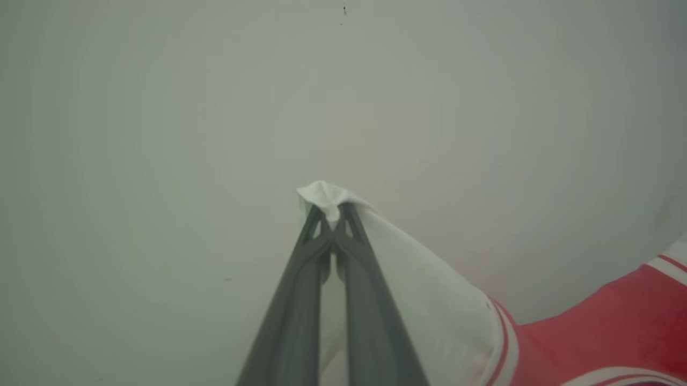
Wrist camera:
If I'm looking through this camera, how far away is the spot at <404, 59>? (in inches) About 14.1 in from the camera.
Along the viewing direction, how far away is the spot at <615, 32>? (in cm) I'd say 39.9 cm.
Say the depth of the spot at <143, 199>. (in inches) Roughly 13.3 in.
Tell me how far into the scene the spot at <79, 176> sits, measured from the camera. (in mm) It's 325 mm away.
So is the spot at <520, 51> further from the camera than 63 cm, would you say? No.
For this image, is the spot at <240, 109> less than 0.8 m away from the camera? Yes.
